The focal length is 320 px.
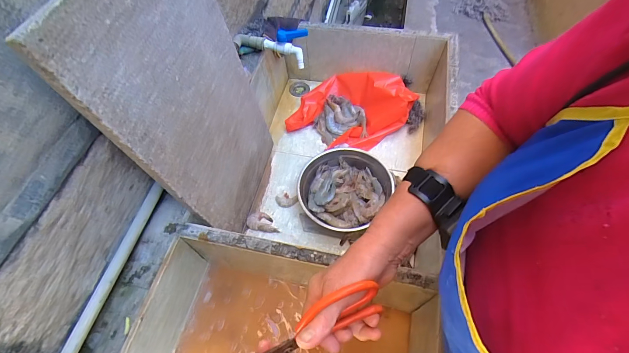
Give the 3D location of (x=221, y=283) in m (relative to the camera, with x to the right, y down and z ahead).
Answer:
(-0.200, 0.230, 0.678)

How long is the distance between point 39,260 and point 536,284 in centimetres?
53.3

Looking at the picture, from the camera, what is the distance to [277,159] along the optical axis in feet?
2.858

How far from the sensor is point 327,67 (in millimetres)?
981

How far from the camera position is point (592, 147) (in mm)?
187

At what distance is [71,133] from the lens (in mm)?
414

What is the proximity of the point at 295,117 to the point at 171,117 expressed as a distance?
1.582 ft

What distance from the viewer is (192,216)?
615 mm

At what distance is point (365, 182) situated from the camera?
794 mm

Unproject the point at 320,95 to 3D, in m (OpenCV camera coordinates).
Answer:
(0.018, -0.240, 0.938)

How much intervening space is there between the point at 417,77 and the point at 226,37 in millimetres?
573

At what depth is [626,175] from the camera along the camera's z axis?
172mm

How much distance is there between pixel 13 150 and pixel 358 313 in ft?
1.403

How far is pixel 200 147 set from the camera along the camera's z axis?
56.8cm

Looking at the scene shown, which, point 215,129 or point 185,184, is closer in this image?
point 185,184

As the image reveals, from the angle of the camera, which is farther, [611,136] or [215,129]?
[215,129]

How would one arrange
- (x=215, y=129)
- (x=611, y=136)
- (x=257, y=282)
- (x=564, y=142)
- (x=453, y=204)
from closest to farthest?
(x=611, y=136), (x=564, y=142), (x=453, y=204), (x=215, y=129), (x=257, y=282)

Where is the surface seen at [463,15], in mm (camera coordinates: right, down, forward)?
(1047, -1133, 2214)

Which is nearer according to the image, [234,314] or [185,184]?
[185,184]

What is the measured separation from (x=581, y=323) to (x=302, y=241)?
2.000ft

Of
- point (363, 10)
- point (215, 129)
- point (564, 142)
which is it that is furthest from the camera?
point (363, 10)

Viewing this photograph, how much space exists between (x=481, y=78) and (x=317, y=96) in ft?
4.827

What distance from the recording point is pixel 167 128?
0.477 metres
